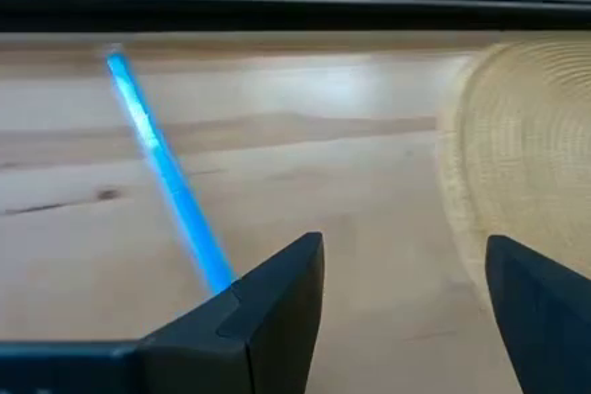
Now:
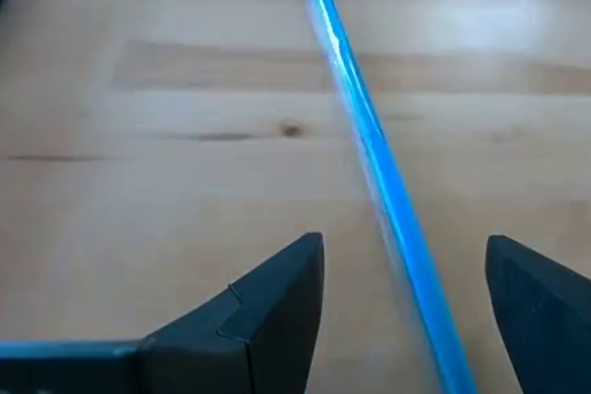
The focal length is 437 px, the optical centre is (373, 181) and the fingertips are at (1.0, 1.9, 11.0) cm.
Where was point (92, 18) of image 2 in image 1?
out of view
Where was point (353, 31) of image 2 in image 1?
[155, 107]
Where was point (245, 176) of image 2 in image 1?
[65, 238]
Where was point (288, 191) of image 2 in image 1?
[106, 245]
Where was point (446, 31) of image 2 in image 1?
[234, 100]
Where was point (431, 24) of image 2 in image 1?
[222, 96]
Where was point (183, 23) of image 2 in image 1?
out of view
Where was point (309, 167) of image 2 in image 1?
[124, 222]
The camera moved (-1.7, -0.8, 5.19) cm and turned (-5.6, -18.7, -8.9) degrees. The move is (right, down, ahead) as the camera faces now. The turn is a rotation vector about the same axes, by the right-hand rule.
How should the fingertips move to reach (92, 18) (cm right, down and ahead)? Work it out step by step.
Match in image 1: out of view, so can't triangulate
Estimated depth ≈ 16.4 cm
Right of the camera ≈ -10.7 cm
Down from the camera ≈ -6.2 cm
Offset = (right, down, depth) - fingertips = (-10.7, -6.2, 16.4) - (1.0, 1.9, 11.0) = (-11.7, -8.1, 5.4) cm
Would closing now pinch that exact spot? no
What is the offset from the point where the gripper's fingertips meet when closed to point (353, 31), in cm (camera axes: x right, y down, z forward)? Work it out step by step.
Match in image 1: (155, 107)
Lens distortion: small, but the shift is too small to rely on once the turn is undone
Estimated depth ≈ 17.0 cm
Right of the camera = (x - centre x) × depth / focal length = (353 - 373) × 17.0 / 437 = -0.8 cm
Down from the camera = (y - centre y) × depth / focal length = (31 - 181) × 17.0 / 437 = -5.8 cm
Offset = (right, down, depth) - fingertips = (-0.8, -5.8, 17.0) - (1.0, 1.9, 11.0) = (-1.8, -7.7, 6.0) cm
Would closing now pinch that exact spot? no
